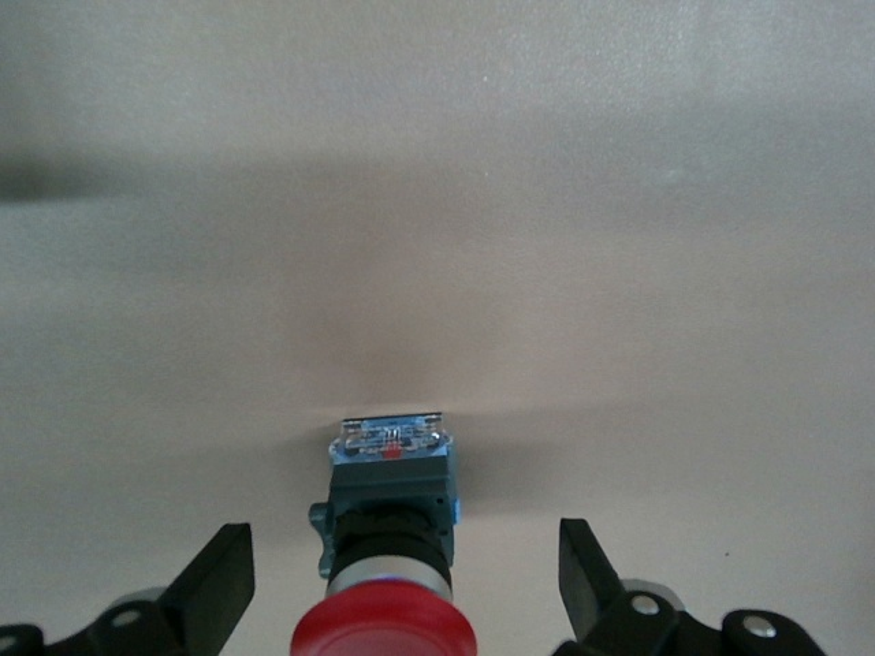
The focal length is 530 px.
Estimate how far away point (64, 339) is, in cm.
15.4
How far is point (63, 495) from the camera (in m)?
0.172
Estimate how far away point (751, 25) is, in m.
0.137
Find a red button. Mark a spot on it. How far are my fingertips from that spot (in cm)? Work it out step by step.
Where the fingertips would meet: pixel (408, 534), depth ~ 16.4 cm
Red button: pixel (378, 618), depth ~ 9.9 cm
Forward = object depth - fingertip depth = 9.9 - 16.4 = -6.5 cm
Right of the fingertips ~ -0.2 cm
Down from the fingertips ~ -0.9 cm
Total distance = sqrt(forward**2 + right**2 + down**2) = sqrt((-6.5)**2 + (-0.2)**2 + (-0.9)**2) = 6.6 cm
